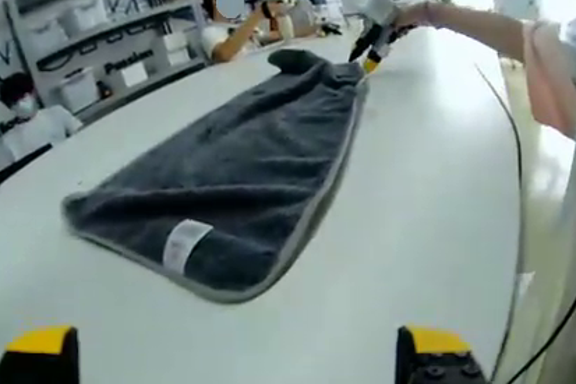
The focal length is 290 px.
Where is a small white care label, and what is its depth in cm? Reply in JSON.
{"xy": [188, 232], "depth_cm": 25.7}
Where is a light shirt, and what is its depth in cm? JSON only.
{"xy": [52, 126], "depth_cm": 143.0}
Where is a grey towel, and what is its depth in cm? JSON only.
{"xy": [237, 186], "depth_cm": 29.1}
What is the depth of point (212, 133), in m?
0.453
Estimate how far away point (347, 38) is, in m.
1.147
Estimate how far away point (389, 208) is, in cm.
23.8
